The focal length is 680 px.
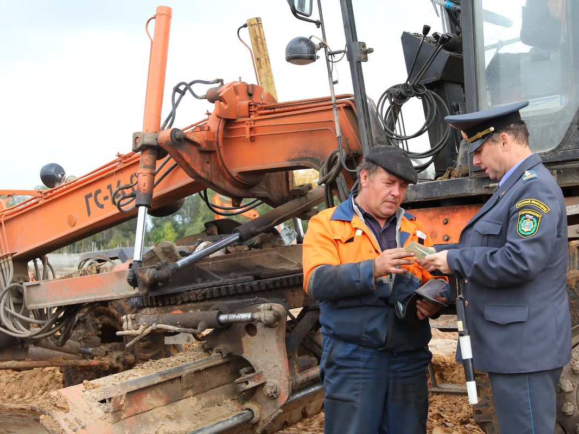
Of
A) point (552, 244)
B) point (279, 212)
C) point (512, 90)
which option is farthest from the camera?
point (279, 212)

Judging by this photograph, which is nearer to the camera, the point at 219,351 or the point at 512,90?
the point at 512,90

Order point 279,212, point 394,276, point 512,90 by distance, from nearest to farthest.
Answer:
point 394,276, point 512,90, point 279,212

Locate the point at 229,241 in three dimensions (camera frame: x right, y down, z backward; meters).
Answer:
(-0.43, 0.18, -4.89)

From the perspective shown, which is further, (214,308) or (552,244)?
(214,308)

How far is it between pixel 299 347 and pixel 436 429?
3.56 feet

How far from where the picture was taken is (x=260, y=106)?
4958mm

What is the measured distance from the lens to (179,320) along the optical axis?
13.9 ft

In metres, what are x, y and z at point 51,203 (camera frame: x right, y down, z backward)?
(-2.01, -0.11, -5.77)

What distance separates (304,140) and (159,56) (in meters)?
1.20

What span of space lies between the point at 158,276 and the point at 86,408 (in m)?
1.06

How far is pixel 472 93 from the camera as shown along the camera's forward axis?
356 cm

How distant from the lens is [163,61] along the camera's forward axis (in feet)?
15.9

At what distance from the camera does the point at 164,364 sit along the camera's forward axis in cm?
405

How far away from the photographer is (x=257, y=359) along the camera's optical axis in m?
4.05

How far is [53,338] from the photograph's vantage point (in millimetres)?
5854

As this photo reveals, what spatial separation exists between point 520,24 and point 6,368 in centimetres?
442

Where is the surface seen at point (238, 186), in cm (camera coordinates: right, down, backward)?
(-38, -22, -507)

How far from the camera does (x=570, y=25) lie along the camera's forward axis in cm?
337

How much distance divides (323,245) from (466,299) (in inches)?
25.8

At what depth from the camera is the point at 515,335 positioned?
2548 mm

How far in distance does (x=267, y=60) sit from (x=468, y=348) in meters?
4.25
